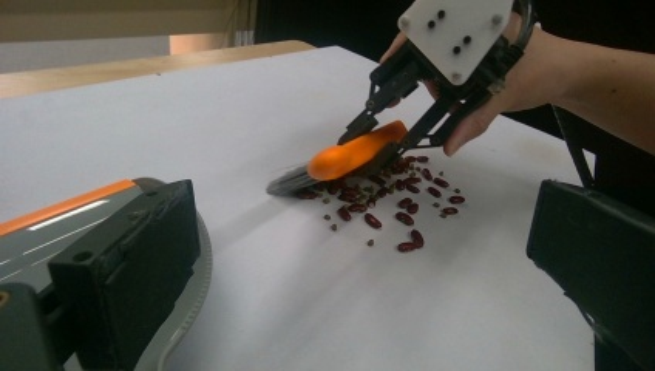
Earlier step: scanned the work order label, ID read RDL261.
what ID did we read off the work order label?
RDL261

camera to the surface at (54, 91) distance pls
33.5 centimetres

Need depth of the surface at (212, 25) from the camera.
163.8 centimetres

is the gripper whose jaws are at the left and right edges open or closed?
Open, jaws wide apart

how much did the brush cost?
Can't tell the brush's price from a photo.

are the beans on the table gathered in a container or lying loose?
They're lying loose, scattered on the white tabletop.

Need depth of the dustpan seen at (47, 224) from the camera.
20.2 centimetres

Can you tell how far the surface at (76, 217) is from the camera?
21.2 centimetres

